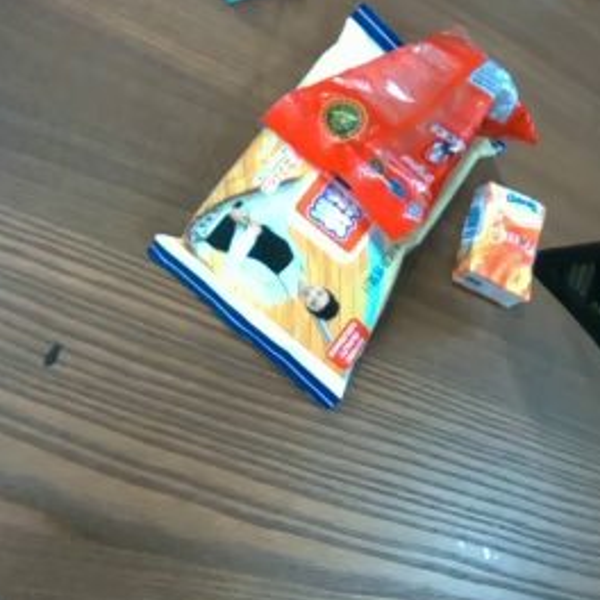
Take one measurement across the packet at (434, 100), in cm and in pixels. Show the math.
Physical span ≈ 12.0 cm
Endpoints: (335, 173), (492, 59)
Apparent span = √((492 - 335)² + (173 - 59)²) = 194 px
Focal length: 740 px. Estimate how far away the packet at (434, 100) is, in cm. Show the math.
Depth = focal length · physical span / apparent span = 740 · 12.0 / 194 = 45.8 cm
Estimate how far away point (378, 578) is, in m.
0.449
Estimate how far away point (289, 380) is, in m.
0.441
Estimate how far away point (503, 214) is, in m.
0.499
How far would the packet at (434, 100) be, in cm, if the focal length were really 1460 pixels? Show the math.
Depth = focal length · physical span / apparent span = 1460 · 12.0 / 194 = 90.3 cm
